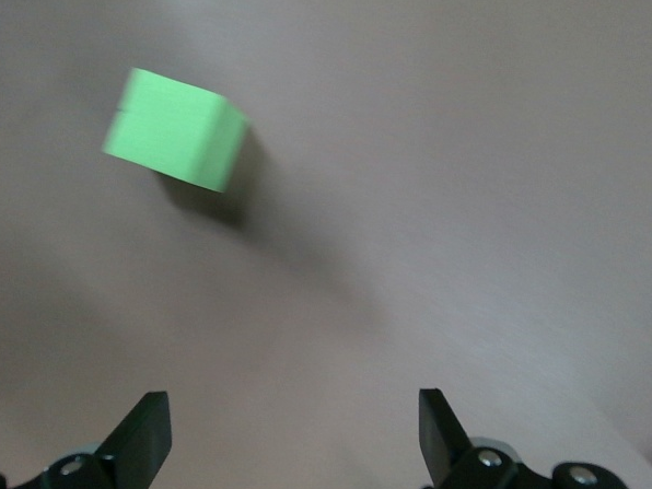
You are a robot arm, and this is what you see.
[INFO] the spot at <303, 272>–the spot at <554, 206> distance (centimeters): 18.9
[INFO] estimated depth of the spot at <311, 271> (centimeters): 31.9
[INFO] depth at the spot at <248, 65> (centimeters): 32.5
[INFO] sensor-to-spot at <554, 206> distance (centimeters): 30.5
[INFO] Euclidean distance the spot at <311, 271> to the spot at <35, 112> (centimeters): 26.0
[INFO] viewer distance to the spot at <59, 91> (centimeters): 33.7
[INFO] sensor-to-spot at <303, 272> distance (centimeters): 32.0
